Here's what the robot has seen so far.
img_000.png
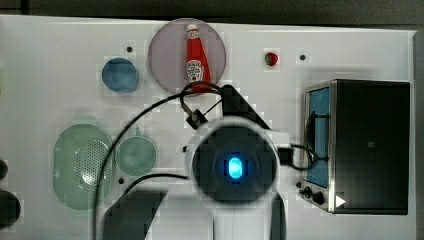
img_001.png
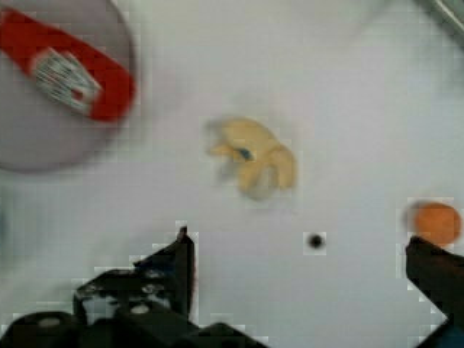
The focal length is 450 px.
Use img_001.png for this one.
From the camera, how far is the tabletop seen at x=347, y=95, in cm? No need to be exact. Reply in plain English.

As far as I can tell, the tabletop seen at x=347, y=95 is 57 cm from the camera.

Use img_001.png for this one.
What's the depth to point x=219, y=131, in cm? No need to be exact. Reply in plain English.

The camera is separated from point x=219, y=131 by 56 cm.

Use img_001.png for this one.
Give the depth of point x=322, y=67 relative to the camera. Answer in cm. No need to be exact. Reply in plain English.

Point x=322, y=67 has a depth from the camera of 57 cm.

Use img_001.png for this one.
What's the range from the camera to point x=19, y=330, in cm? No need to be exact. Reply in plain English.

The depth of point x=19, y=330 is 9 cm.

